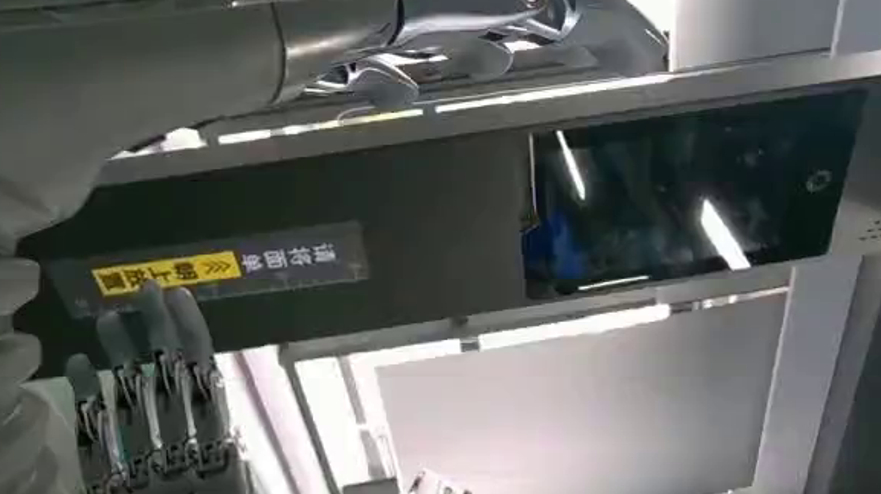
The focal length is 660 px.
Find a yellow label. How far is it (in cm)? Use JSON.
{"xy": [193, 269], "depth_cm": 44.1}
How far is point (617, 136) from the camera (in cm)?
41.6
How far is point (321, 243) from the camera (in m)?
0.440
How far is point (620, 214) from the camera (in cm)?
44.9
